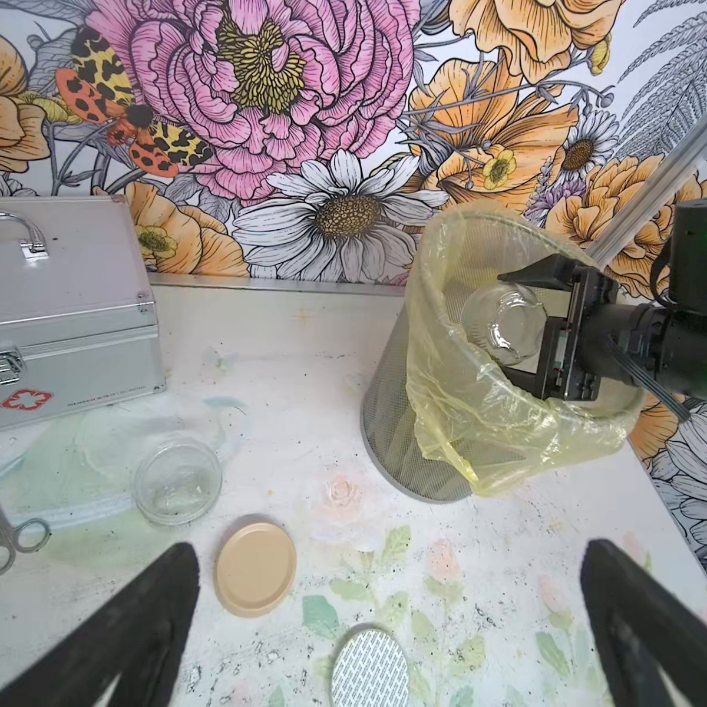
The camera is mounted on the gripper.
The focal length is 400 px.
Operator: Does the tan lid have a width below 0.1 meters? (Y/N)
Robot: Y
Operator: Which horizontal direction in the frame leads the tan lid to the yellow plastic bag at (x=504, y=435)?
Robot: right
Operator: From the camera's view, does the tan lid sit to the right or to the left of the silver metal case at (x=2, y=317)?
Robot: right
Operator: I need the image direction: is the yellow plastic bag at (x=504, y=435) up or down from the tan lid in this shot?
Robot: up
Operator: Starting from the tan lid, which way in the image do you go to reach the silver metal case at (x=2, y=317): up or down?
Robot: up
